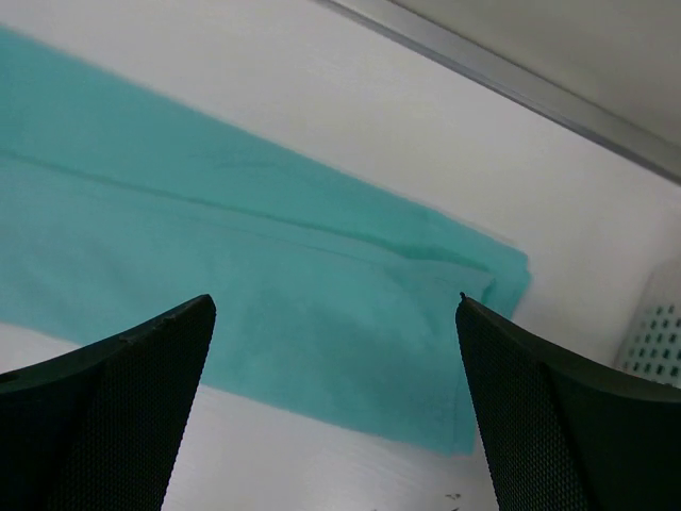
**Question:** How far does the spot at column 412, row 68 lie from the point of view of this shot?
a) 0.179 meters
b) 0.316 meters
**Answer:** b)

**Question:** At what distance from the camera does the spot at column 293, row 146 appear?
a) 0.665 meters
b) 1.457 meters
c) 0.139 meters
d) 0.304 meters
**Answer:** d)

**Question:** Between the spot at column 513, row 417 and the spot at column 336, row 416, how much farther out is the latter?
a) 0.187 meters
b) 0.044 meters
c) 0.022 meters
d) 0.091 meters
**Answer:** a)

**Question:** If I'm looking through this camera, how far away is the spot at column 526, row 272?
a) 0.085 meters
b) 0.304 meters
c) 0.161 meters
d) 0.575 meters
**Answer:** b)

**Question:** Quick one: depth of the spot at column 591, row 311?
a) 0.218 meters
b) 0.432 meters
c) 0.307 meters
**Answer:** c)

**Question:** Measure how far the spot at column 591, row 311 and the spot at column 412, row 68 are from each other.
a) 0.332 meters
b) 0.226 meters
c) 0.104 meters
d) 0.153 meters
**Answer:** b)

